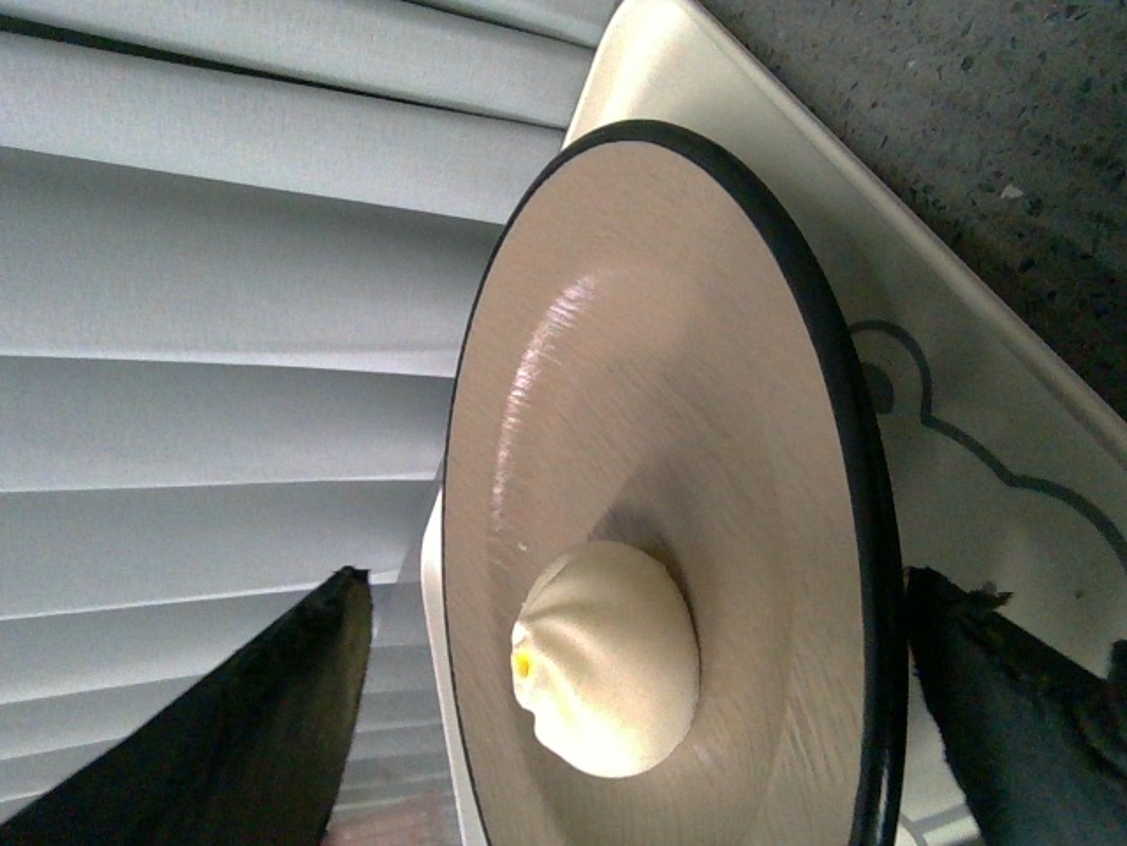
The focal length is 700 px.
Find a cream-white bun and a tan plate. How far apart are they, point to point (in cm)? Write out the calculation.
Cream-white bun: at (608, 658), depth: about 16.1 cm
Tan plate: at (705, 353), depth: about 16.5 cm
Offset across the image: about 7.4 cm
Depth offset = 16.5 - 16.1 = 0.4 cm
Total distance = sqrt(offset across the image^2 + depth offset^2) = sqrt(7.4^2 + 0.4^2) = 7.4 cm
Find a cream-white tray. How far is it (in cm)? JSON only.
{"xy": [987, 425], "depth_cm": 12.6}
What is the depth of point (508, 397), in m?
0.26
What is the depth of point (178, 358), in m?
0.35
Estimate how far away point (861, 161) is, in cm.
16.0
